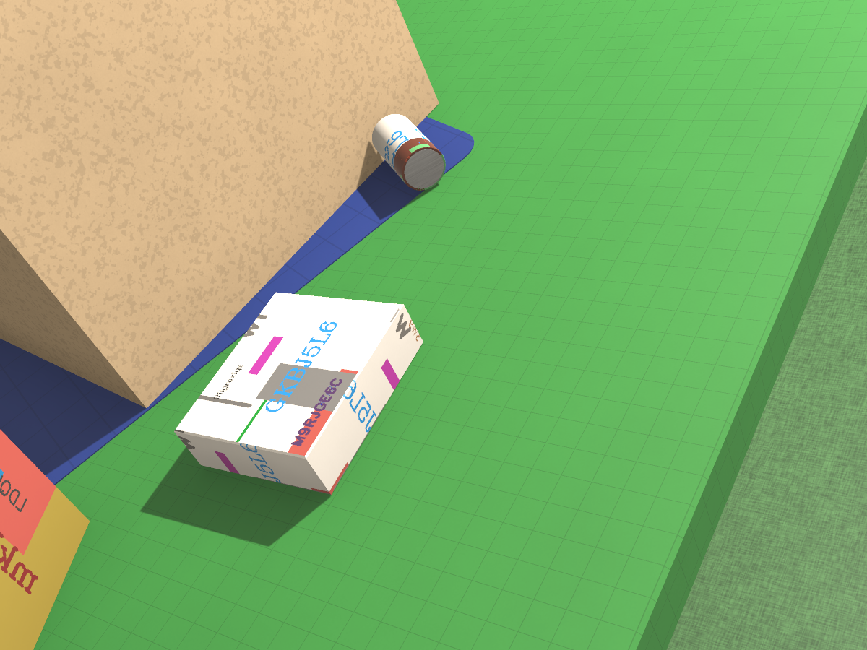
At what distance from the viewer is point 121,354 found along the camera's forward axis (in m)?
0.523

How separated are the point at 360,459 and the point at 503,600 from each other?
104mm

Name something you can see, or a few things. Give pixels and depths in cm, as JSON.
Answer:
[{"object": "box", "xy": [301, 389], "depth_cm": 46.7}]

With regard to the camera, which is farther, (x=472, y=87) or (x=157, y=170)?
(x=472, y=87)

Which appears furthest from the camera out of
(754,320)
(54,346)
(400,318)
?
(54,346)

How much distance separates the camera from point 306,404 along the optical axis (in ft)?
1.505

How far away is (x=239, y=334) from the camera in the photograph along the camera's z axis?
1.828 feet

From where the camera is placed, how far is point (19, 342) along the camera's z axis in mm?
615

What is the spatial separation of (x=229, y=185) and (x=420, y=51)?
0.723 ft

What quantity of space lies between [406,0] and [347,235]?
0.269 meters

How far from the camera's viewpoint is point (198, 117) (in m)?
0.525

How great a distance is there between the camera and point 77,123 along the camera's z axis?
1.570 feet

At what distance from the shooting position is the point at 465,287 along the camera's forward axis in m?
0.520

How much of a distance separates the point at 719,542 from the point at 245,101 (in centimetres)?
86.5

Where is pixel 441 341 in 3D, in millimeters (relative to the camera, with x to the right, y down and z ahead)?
(4, 8, 497)

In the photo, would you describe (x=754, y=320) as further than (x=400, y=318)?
No

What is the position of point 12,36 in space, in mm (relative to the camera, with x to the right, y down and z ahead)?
(-179, -122, 448)

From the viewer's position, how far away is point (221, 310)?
563mm
